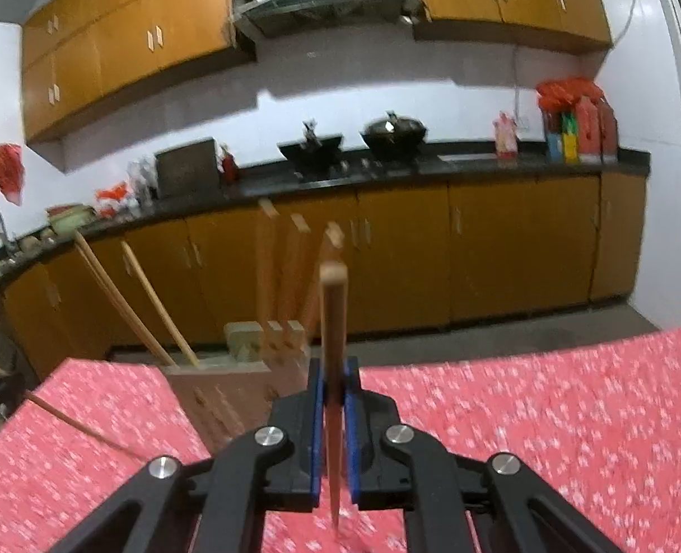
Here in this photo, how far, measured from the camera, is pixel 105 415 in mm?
391

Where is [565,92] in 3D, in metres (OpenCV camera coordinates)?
(1.251, -1.027, 1.399)

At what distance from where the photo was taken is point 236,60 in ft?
4.969

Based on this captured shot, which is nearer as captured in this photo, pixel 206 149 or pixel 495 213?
pixel 495 213

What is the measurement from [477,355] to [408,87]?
4.633ft

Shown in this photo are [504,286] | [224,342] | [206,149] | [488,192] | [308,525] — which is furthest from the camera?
[206,149]

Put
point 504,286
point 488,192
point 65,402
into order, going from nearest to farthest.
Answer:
point 65,402, point 488,192, point 504,286

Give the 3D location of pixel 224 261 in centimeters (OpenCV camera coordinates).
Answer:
(-51.0, -7.0, 146.1)

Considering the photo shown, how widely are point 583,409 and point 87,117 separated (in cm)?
258.2

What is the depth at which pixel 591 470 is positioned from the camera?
234 mm

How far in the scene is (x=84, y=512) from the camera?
23.2cm

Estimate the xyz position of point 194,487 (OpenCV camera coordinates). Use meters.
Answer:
(-0.033, 0.047, 0.061)

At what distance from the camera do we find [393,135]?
4.682ft

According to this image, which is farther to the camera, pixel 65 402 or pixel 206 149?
pixel 206 149

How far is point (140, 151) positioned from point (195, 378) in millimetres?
2130

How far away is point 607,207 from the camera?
1.272m

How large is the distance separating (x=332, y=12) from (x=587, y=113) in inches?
53.97

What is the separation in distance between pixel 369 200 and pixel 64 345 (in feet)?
5.404

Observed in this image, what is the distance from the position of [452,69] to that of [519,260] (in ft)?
3.642

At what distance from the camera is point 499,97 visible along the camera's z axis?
1.627 m

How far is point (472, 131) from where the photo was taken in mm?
1715

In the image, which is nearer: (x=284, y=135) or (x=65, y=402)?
(x=65, y=402)

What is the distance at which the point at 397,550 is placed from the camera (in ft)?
0.705
